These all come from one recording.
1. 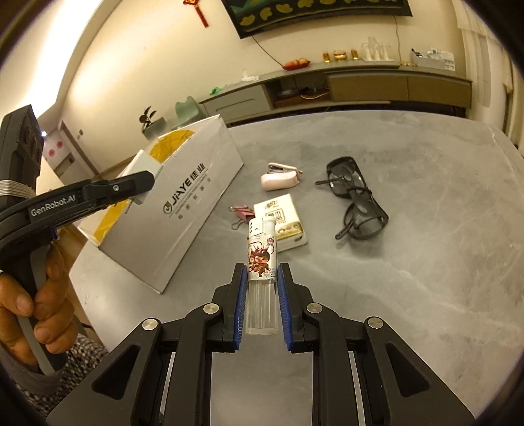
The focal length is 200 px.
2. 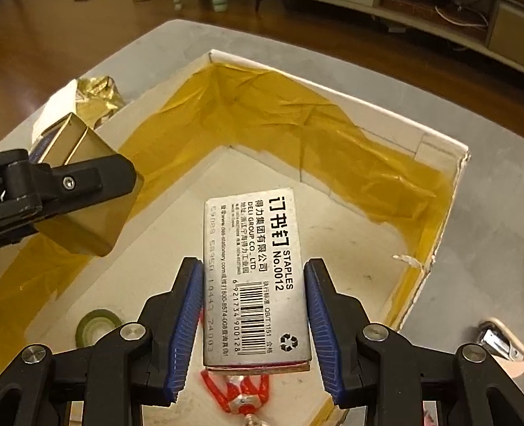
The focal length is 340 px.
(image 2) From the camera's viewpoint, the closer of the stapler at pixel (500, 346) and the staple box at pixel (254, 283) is the staple box.
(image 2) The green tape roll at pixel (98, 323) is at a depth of 10.0 inches.
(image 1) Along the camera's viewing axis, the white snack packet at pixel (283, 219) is 9.6 inches out.
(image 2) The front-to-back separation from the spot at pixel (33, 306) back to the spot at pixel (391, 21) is 42.8 inches.
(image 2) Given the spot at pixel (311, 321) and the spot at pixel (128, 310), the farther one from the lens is the spot at pixel (128, 310).
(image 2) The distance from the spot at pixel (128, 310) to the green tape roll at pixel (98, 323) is 1.2 inches.
